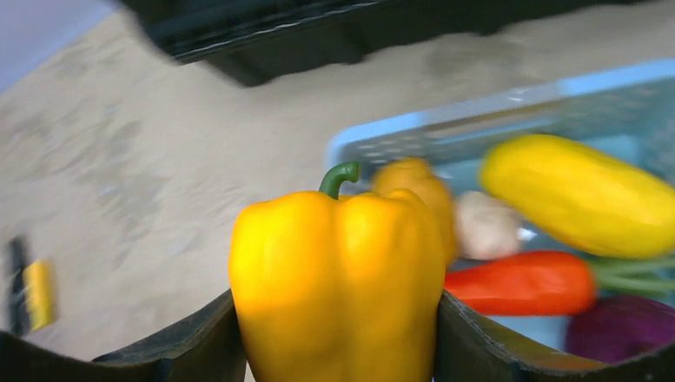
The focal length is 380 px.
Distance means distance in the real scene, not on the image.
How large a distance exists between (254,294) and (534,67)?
0.963ft

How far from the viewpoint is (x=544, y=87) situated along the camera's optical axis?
212 mm

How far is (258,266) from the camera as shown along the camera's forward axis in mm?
98

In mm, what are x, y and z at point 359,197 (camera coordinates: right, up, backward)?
(6, -2, -109)

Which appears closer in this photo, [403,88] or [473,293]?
[473,293]

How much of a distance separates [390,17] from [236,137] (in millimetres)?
198

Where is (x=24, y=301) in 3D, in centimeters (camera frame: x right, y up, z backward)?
(-38.1, -13.5, -46.0)

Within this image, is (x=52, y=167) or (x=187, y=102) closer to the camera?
(x=187, y=102)

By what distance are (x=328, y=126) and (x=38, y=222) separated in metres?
0.41

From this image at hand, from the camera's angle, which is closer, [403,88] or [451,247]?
[451,247]

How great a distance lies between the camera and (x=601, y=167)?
21.3cm

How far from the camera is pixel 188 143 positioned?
419 millimetres

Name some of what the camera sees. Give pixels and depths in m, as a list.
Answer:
- purple onion (623, 330): 0.201 m
- orange carrot (524, 282): 0.230 m
- yellow bell pepper (340, 291): 0.100 m
- yellow squash (580, 191): 0.215 m

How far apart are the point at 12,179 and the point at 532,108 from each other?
0.65 meters

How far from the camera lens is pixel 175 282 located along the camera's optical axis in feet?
1.28

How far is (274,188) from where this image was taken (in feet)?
1.20

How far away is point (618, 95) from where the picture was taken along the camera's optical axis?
207 mm

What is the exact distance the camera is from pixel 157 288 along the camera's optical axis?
399mm
